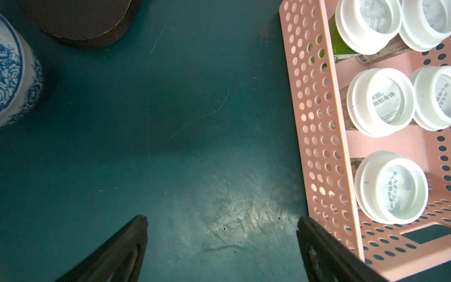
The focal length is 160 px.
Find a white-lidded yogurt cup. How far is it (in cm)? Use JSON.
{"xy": [392, 192], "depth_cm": 16.5}
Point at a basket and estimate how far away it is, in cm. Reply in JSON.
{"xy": [397, 256], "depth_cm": 16.4}
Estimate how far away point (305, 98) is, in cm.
20.0
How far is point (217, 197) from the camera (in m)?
0.208
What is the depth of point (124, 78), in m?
0.196
